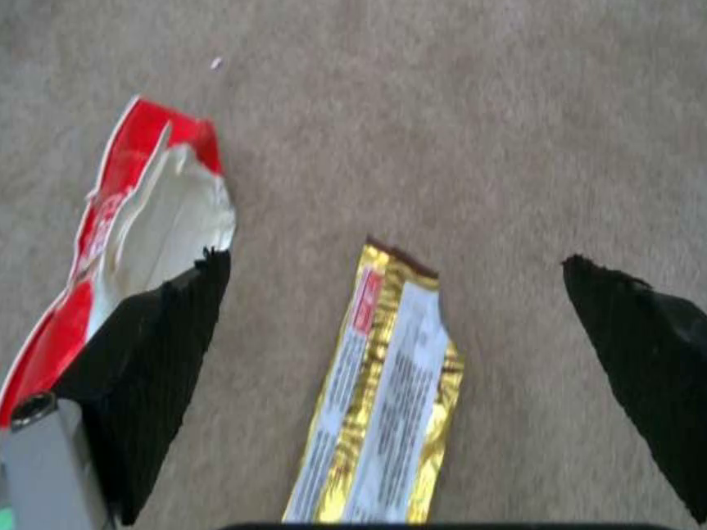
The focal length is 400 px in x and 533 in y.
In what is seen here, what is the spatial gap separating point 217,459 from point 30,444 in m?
0.17

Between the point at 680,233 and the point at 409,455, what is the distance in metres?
0.22

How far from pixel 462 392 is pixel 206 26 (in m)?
0.29

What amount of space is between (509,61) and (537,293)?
0.498 feet

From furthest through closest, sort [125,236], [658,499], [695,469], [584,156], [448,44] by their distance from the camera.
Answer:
[448,44], [584,156], [658,499], [125,236], [695,469]

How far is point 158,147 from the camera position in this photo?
0.651 feet

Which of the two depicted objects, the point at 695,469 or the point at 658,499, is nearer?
the point at 695,469

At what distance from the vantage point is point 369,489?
0.20 m

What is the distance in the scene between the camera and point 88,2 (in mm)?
338

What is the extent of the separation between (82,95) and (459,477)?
1.091 feet

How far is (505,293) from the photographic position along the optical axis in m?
0.25

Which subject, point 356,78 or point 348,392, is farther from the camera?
point 356,78

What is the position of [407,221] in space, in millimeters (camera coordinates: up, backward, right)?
(22, -270, 37)

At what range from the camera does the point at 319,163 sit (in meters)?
0.29

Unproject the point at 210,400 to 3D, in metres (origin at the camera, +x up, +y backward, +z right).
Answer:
(-0.059, -0.232, -0.082)

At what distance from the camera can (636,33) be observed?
0.33 metres

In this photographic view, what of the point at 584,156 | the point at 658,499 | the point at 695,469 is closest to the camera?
the point at 695,469

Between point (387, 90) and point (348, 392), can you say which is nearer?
point (348, 392)

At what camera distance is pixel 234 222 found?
265 millimetres

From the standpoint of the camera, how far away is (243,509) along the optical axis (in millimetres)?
213

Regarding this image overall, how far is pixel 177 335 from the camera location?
3.69 inches

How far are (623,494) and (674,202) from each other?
0.16 metres

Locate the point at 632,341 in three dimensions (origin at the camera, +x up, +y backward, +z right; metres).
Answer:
(-0.014, -0.091, 0.066)
